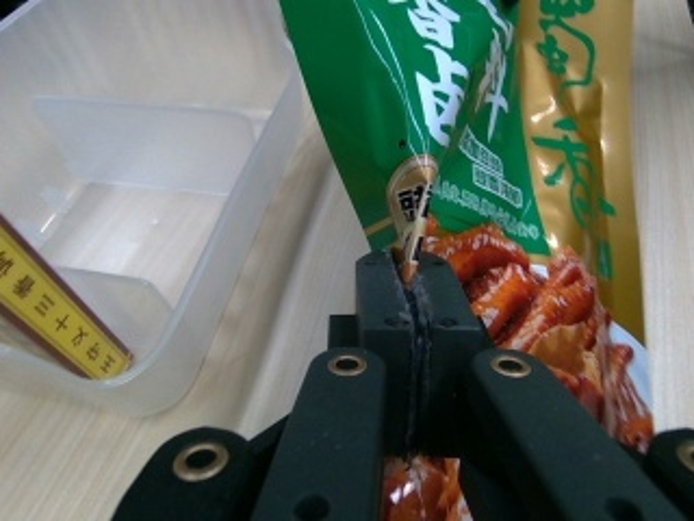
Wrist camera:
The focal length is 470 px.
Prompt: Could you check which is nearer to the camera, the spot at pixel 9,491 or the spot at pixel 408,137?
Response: the spot at pixel 408,137

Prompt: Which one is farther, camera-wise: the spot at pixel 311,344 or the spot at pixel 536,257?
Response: the spot at pixel 311,344

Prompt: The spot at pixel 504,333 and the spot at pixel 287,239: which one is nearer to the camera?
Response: the spot at pixel 504,333

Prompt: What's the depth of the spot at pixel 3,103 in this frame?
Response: approx. 249 millimeters

